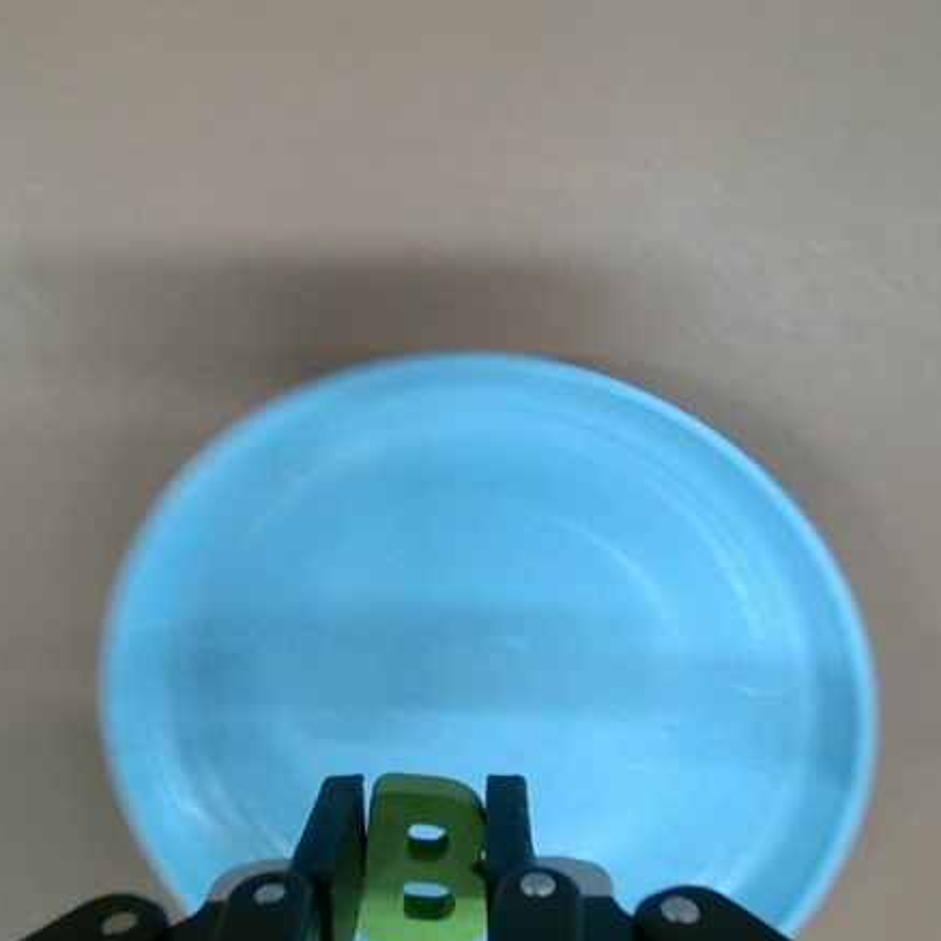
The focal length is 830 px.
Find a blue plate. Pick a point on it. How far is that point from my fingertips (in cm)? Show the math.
Where the fingertips would meet: pixel (423, 821), depth ≈ 16.4 cm
Blue plate: pixel (465, 568), depth ≈ 22.5 cm
Ahead = object depth − fingertip depth = 22.5 − 16.4 = 6.1 cm
Right of the fingertips ≈ 0.7 cm
Down from the fingertips ≈ -4.6 cm
Straight-line distance = √(ahead² + right² + down²) = √(6.1² + 0.7² + (-4.6)²) = 7.7 cm
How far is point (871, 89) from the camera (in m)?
0.196
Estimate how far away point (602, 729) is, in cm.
23.1
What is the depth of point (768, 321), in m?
0.210
